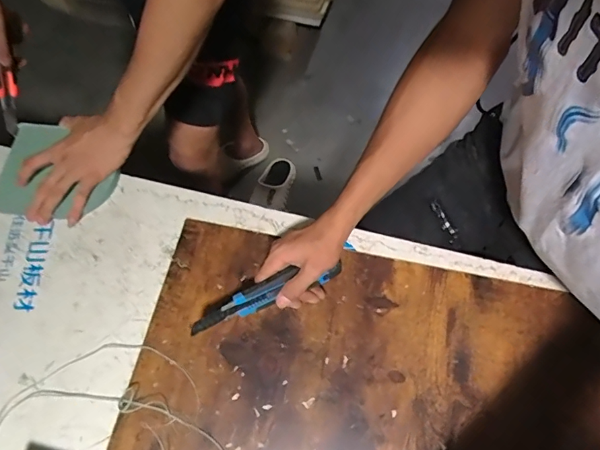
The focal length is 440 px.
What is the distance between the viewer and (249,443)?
20.08 inches

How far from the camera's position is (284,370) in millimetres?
537

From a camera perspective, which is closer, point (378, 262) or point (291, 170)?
point (378, 262)

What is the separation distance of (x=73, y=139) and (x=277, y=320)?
0.382 metres

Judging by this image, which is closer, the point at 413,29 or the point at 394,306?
the point at 394,306

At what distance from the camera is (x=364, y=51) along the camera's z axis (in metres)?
1.882

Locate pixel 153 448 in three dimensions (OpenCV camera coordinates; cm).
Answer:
(-17.1, 26.0, 50.9)

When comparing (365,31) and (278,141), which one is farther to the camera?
(365,31)

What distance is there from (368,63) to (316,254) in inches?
62.37

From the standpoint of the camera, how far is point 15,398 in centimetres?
53.7

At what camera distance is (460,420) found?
512 mm

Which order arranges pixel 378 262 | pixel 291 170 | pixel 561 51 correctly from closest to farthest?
pixel 561 51 → pixel 378 262 → pixel 291 170

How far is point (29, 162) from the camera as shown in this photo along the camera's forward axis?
609 millimetres

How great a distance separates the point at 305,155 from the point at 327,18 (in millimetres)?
649

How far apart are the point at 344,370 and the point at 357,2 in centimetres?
180.1

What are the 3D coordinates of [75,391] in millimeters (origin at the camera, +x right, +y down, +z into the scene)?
(-277, 205, 540)

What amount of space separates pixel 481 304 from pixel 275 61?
1.399 metres

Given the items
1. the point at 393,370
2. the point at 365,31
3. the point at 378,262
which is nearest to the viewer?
the point at 393,370

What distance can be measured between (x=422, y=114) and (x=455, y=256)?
0.214 metres

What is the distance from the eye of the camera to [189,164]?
0.911m

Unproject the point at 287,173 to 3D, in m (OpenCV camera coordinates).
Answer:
(-0.043, -0.184, 1.564)

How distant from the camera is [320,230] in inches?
20.56

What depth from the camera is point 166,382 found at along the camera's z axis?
537mm
